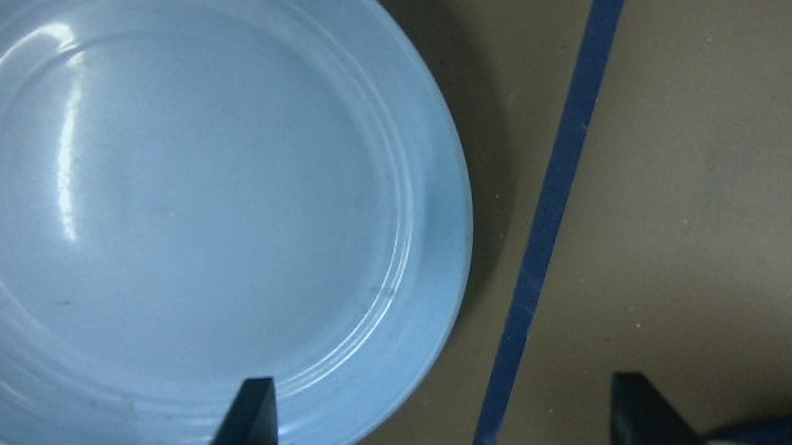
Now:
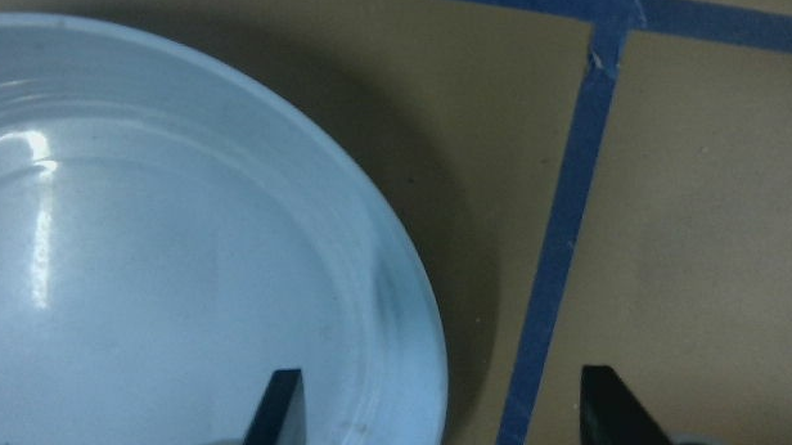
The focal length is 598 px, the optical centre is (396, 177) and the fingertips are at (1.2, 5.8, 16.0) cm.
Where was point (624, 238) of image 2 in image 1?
[631, 122]
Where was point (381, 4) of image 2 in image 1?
out of view
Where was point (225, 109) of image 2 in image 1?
out of view
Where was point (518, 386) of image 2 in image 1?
[531, 261]
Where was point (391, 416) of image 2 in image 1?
[417, 279]
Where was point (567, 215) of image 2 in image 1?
[582, 99]
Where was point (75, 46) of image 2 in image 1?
out of view
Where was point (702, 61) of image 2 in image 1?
out of view
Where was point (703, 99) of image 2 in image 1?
out of view
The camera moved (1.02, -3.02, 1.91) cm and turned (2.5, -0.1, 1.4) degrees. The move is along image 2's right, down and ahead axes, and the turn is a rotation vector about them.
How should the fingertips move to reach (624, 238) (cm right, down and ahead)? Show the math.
Match in image 1: (631, 122)
Lens distortion: small
Without the rotation = (631, 122) rotated by (-2.5, 0.1, -1.4) degrees = (630, 142)
Parallax in y = 142 − 238 = -96 px
Pixels from centre = 142 − 177 = -35 px
Depth = (focal length × move down − pixels from centre × move ahead) ÷ parallax = (598 × (-3.02) − (-35) × 1.91) ÷ (-96) = (-1805.96 − (-66.85)) ÷ (-96) = -1739.11 ÷ (-96) = 18.1 cm
Right of the camera = (x − centre x) × depth ÷ focal length = (624 − 396) × 18.1 ÷ 598 = 6.9 cm
Down from the camera = (y − centre y) × depth ÷ focal length = (238 − 177) × 18.1 ÷ 598 = 1.8 cm
Offset = (right, down, depth) − fingertips = (6.9, 1.8, 18.1) − (1.2, 5.8, 16.0) = (5.7, -4.0, 2.1) cm
Between the fingers? no
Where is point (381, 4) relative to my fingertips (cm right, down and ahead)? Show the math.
Match in image 1: out of view, so can't triangulate
Depth by eye ≈ 15.9 cm
Right of the camera = (x − centre x) × depth ÷ focal length = (381 − 396) × 15.9 ÷ 598 = -0.4 cm
Down from the camera = (y − centre y) × depth ÷ focal length = (4 − 177) × 15.9 ÷ 598 = -4.6 cm
Offset = (right, down, depth) − fingertips = (-0.4, -4.6, 15.9) − (1.2, 5.8, 16.0) = (-1.6, -10.4, -0.1) cm
Between the fingers? no
